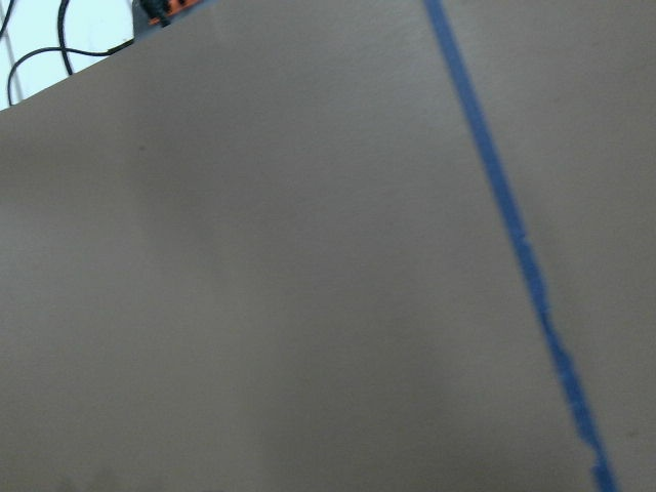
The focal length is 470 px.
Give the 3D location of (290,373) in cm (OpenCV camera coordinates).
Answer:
(-2.4, 8.2, 29.9)

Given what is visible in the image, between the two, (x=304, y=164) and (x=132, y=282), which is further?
(x=132, y=282)

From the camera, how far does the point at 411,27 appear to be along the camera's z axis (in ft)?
0.990

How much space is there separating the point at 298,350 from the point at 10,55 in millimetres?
460

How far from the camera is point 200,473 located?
0.306 m

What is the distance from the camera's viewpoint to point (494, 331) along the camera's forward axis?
27.4cm

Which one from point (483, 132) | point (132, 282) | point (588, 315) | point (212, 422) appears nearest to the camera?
point (588, 315)

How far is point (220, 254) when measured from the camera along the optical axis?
0.318m

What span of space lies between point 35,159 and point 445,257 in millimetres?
310

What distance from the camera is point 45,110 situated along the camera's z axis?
360 mm

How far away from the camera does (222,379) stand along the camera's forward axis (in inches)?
12.13

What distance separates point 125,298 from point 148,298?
0.018 meters

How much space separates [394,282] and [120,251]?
0.635 feet

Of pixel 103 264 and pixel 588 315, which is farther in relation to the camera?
pixel 103 264

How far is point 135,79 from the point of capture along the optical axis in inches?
13.58

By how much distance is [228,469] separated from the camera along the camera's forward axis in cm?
30.2

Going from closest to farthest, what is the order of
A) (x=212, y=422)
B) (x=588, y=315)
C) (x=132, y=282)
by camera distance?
(x=588, y=315), (x=212, y=422), (x=132, y=282)

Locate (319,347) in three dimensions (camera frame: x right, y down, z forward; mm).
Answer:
(-6, 65, 296)

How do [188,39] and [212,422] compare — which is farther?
[188,39]

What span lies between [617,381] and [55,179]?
1.289 ft

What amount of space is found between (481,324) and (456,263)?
38mm

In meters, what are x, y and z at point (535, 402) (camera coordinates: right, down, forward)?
(0.116, 0.089, 0.266)

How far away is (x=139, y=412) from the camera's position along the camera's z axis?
31.9 cm
